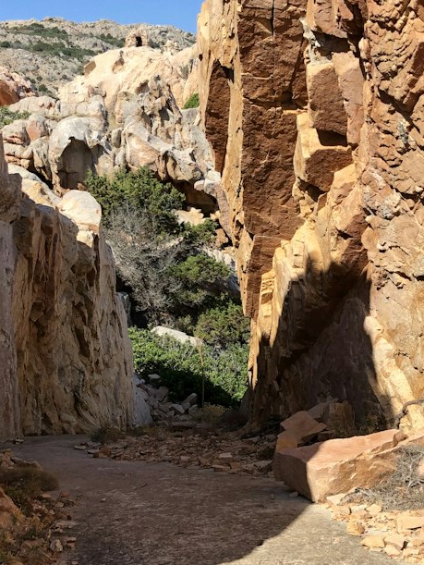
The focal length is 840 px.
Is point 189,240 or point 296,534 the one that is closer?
point 296,534

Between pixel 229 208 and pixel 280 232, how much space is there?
277cm

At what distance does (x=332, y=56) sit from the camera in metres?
16.2

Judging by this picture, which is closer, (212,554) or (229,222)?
(212,554)

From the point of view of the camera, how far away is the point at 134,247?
38.1 m

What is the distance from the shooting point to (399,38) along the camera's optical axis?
12.8 meters

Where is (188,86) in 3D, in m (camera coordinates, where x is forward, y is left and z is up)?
(52.04, 1.49, 12.03)

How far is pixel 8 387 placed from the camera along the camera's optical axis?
18.9 m

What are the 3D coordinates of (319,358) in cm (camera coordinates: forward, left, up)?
(1748, -216, -156)

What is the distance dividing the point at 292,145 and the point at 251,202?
176 centimetres

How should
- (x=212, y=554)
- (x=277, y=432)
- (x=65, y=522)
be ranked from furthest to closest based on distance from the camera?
(x=277, y=432) > (x=65, y=522) > (x=212, y=554)

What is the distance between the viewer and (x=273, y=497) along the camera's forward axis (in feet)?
39.7

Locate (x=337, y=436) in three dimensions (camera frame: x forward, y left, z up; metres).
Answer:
(14.52, -2.11, -2.63)

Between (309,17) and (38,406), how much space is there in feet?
39.5

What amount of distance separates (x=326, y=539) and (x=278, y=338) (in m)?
10.1

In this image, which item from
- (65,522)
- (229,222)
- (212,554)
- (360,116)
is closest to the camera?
(212,554)

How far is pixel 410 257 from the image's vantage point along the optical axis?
1345cm

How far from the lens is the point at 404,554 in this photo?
8993mm

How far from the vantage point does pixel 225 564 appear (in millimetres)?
9091

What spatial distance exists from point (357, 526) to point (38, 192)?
59.4 feet

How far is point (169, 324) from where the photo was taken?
126 ft

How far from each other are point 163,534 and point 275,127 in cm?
1097

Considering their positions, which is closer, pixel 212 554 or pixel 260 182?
pixel 212 554
